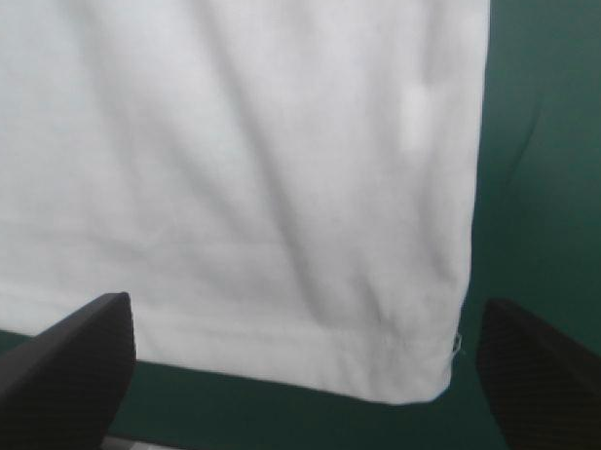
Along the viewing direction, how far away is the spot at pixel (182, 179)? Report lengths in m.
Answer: about 0.18 m
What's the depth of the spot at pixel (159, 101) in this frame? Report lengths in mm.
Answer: about 173 mm
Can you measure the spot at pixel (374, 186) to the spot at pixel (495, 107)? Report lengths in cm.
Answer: about 5 cm
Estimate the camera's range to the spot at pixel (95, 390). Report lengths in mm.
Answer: about 105 mm
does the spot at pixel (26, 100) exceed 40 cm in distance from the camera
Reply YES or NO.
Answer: NO
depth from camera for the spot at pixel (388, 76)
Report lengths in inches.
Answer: about 6 in
